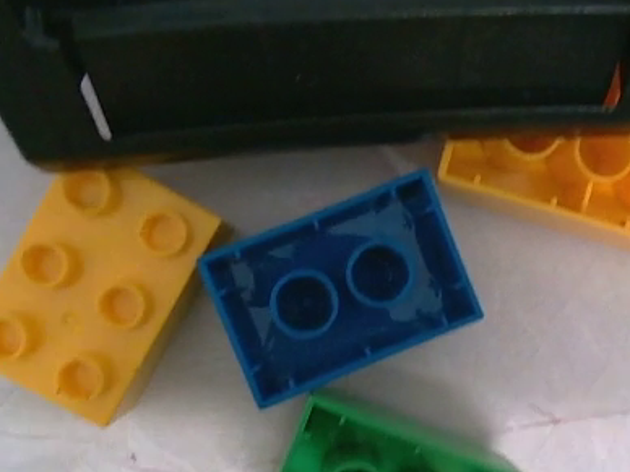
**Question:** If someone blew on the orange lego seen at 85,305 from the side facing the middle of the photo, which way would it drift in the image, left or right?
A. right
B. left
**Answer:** B.

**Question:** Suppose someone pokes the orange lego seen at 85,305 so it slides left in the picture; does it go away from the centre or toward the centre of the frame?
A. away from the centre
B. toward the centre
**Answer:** A.

